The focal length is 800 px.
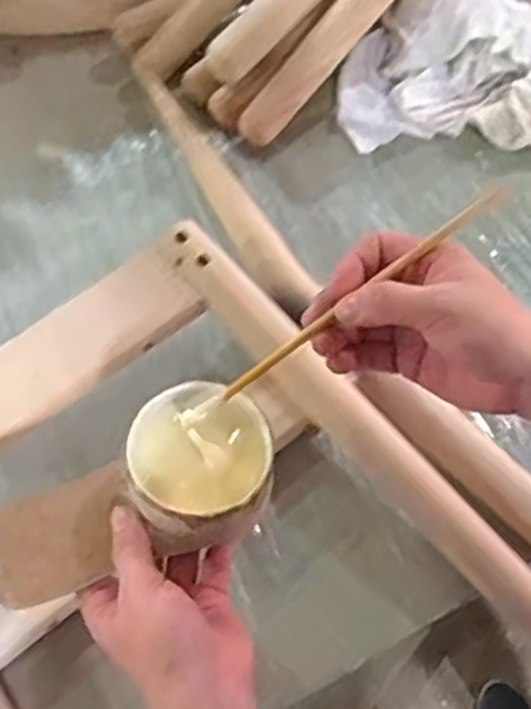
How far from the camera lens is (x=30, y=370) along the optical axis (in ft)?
1.925

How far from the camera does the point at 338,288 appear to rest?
42.3 cm

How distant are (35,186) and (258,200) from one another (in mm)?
195

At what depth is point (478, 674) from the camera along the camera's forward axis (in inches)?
49.22

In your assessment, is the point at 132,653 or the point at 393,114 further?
the point at 393,114

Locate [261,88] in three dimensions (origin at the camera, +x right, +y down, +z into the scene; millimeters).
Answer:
(0, -221, 706)

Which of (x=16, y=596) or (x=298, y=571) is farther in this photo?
(x=298, y=571)

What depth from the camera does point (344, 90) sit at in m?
0.753

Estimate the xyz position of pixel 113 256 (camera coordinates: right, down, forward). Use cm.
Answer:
(-12.6, -8.1, 71.2)

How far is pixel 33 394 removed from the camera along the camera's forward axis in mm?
580

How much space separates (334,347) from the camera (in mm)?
430

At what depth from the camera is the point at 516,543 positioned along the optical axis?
544mm

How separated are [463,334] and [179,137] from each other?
408mm

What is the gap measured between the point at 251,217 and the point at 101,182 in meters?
0.148

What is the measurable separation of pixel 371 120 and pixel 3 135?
0.327 metres

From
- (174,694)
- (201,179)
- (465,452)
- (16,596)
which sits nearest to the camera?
(174,694)

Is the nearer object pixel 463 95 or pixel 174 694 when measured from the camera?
pixel 174 694

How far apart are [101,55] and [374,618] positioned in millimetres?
568

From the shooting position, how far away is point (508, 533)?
547 mm

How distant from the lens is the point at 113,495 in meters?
0.473

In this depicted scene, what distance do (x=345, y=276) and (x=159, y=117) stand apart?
1.221 feet

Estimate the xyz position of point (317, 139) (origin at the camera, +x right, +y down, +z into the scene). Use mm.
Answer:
(49, -189, 734)

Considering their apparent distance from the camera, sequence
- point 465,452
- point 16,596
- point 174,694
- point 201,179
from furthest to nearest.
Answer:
point 201,179 > point 465,452 > point 16,596 > point 174,694
